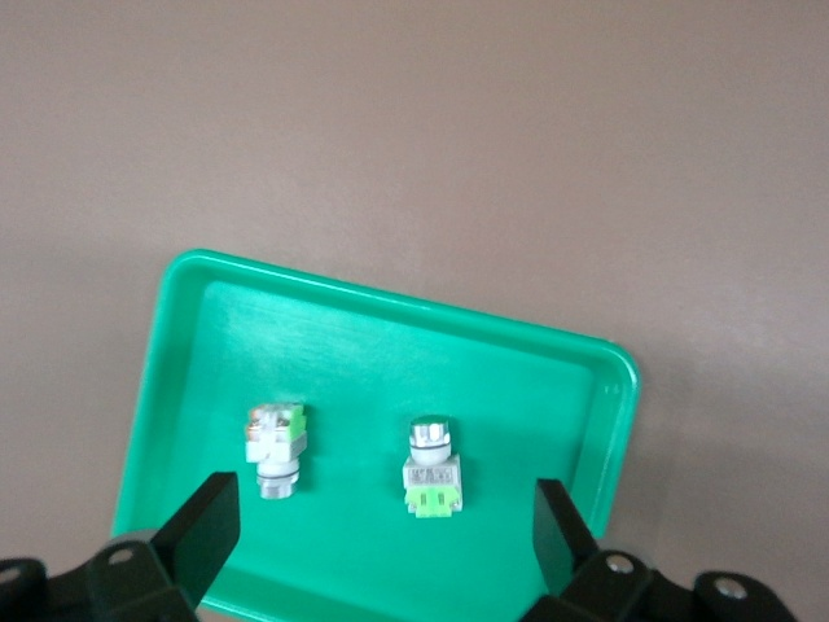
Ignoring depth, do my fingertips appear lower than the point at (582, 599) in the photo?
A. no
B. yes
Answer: A
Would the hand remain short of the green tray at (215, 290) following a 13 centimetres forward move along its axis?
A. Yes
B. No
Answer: A
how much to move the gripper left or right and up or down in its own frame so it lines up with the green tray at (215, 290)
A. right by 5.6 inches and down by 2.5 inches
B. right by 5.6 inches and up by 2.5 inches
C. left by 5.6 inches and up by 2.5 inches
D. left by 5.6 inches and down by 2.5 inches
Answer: C
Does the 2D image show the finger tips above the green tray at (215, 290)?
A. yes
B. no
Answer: B
